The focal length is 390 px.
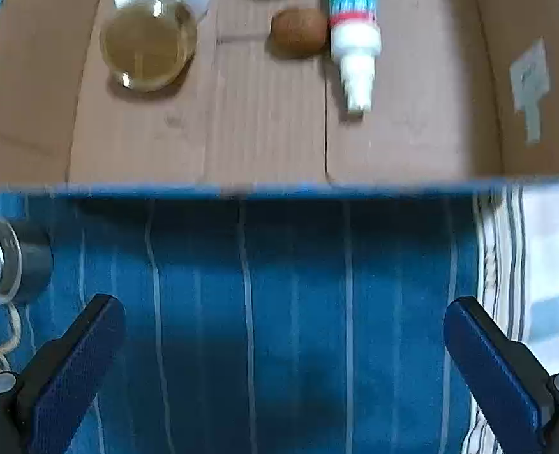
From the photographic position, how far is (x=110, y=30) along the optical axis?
226 mm

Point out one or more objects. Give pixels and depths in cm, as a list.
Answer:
- cardboard box (18, 143): 22.8 cm
- gold jar (148, 44): 23.4 cm
- white spray bottle (351, 3): 22.1 cm
- blue striped cloth (255, 296): 26.1 cm

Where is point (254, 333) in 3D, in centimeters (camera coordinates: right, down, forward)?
(-1.7, 7.2, 26.1)

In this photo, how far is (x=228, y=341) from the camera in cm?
26.4

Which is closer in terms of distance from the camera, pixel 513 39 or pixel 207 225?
pixel 513 39

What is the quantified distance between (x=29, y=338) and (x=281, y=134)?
282 mm

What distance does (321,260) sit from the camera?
0.836ft

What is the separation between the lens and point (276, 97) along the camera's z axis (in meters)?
0.261

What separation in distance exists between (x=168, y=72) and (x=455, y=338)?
9.38 inches

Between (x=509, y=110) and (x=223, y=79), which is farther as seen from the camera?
(x=223, y=79)

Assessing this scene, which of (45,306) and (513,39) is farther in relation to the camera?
(45,306)

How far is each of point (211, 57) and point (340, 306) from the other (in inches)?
7.88

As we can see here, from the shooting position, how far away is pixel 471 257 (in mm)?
239

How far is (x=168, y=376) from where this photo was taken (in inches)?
10.64

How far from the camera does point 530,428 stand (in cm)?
6.1

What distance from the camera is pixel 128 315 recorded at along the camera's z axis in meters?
0.276

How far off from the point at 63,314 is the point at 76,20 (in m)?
0.246

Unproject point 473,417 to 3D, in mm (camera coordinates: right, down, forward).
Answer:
(138, 141, 235)
